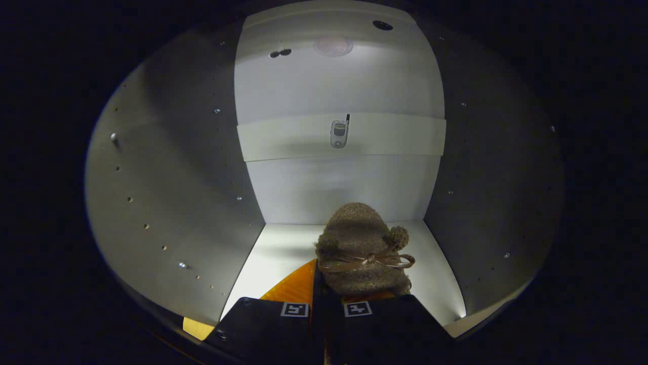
Input: What's the z-distance of the pale shelf at (395,134) from the camera? Answer in meters. Roughly is fine. Answer in JSON.
Output: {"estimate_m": 0.22}
Input: Tell me how far into the scene the spot at (425,265) sits, measured from the camera. Answer in meters. Roughly is fine. Answer in JSON.
Output: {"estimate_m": 0.20}
Input: I need to know if the spot at (278,71) is closer than 0.4 m to the camera. Answer in JSON.
Output: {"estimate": true}
Input: Depth reading at the spot at (337,106)? Answer in meters. Roughly is fine. Answer in JSON.
Output: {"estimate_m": 0.20}
